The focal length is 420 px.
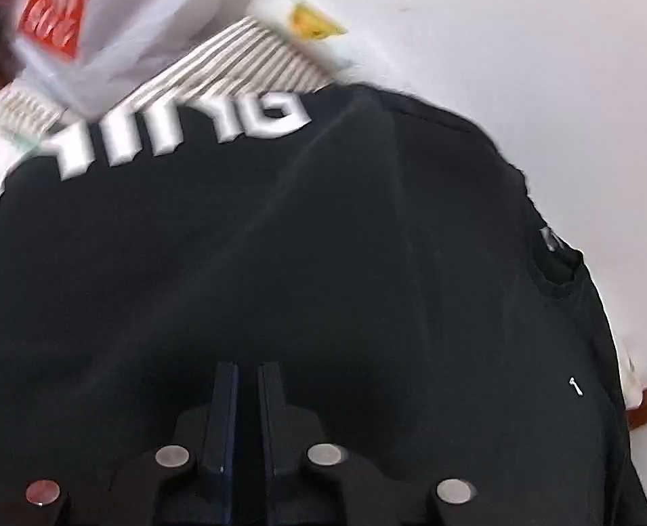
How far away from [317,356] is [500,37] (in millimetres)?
371

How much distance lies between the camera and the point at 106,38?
285 millimetres

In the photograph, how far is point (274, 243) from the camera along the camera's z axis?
0.18 meters

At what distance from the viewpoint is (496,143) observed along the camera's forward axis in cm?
42.4

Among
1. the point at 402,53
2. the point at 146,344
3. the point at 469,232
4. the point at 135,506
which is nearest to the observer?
the point at 135,506

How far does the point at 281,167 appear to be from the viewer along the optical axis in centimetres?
21.0

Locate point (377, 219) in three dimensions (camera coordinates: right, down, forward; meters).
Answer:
(0.029, -0.023, 0.221)

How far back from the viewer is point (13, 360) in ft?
0.34

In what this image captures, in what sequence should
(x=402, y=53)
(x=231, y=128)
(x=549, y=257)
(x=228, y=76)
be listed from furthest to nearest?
(x=549, y=257)
(x=402, y=53)
(x=228, y=76)
(x=231, y=128)

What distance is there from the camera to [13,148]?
0.28 meters

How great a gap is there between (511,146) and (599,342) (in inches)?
11.72

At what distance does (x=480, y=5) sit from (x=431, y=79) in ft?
0.32

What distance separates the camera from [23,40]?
0.27 metres

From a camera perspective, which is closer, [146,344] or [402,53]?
[146,344]

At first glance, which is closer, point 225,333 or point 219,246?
point 225,333

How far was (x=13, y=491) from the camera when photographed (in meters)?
0.08

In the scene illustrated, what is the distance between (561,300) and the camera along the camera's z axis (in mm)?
452

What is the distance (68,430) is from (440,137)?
1.147 ft

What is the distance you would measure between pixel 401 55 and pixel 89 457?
417mm

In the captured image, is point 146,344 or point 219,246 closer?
point 146,344

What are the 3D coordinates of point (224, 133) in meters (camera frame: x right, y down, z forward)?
(-0.051, -0.069, 0.208)

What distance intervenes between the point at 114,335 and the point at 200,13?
12.28 inches

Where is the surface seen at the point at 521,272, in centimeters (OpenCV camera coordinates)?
(20.8, 1.0, 40.0)
